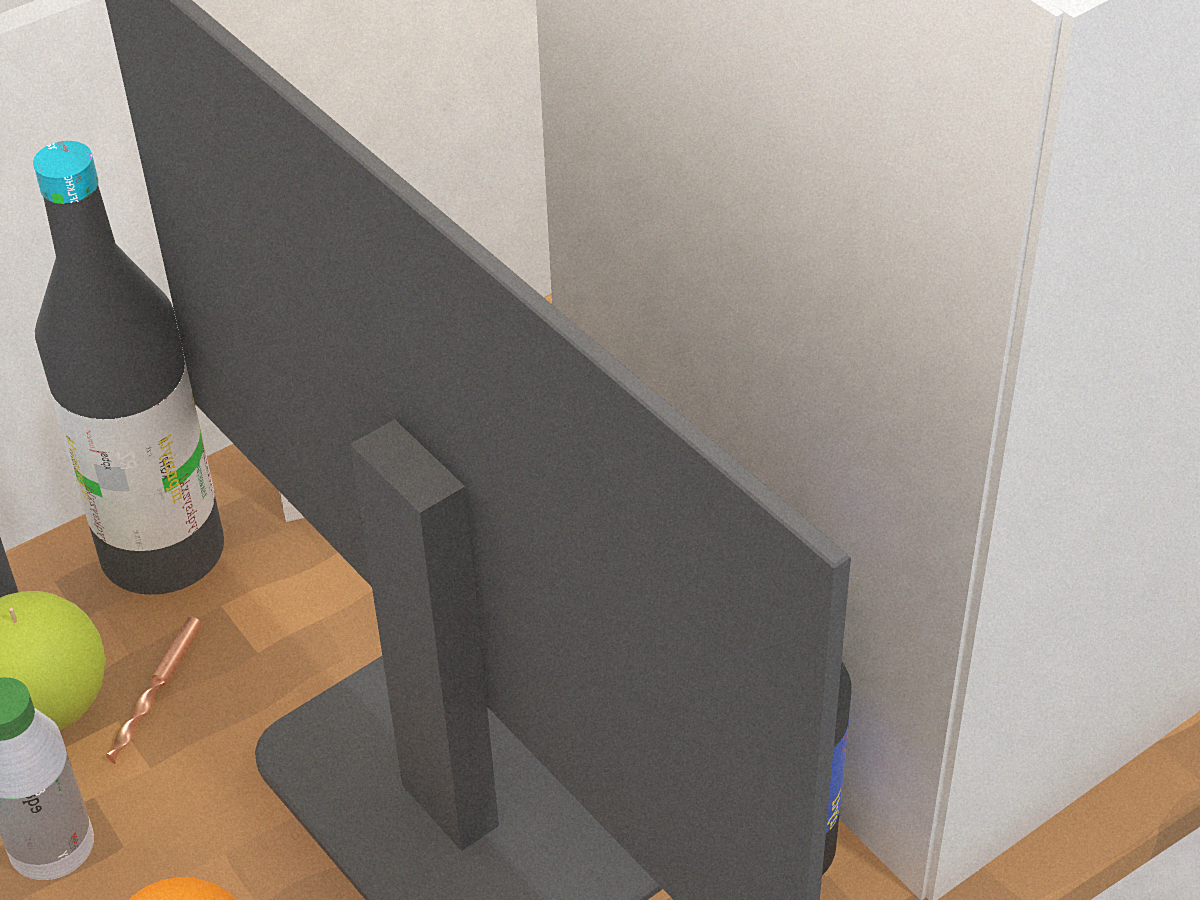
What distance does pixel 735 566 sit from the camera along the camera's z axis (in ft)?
2.67

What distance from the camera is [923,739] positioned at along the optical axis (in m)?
1.07

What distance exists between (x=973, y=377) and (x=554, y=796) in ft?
1.35

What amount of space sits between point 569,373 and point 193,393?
46.4 cm

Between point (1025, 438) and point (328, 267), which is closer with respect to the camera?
point (1025, 438)

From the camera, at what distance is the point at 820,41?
871 millimetres

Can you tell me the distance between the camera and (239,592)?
4.306ft

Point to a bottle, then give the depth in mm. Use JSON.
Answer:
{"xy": [122, 393], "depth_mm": 1192}

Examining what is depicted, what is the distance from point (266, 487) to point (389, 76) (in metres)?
0.33

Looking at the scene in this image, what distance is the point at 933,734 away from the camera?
3.478 ft

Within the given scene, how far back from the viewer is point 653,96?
1.00 meters

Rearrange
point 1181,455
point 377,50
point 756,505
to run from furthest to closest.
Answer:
1. point 377,50
2. point 1181,455
3. point 756,505

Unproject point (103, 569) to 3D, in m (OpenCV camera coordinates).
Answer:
(-0.299, 0.072, 1.322)

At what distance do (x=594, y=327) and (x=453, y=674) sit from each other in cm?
20.8

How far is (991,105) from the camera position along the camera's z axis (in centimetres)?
80.2

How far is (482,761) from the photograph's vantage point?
44.61 inches

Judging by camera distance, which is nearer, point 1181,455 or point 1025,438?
point 1025,438

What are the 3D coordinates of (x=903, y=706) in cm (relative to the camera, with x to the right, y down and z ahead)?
(14.8, 12.5, 107.2)
